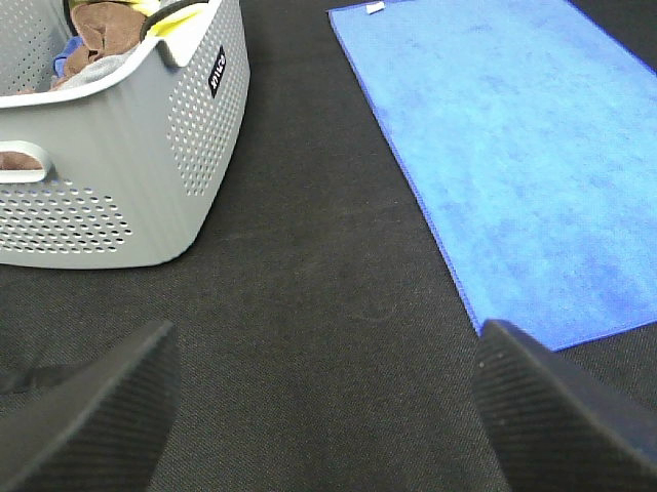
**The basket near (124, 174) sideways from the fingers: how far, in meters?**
0.14 m to the left

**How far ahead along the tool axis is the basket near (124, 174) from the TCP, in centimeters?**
25 cm

